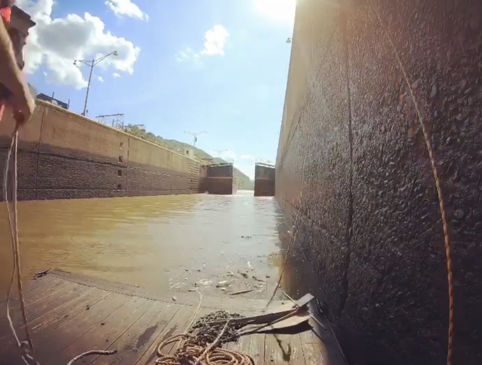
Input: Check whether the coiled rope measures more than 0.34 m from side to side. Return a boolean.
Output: true
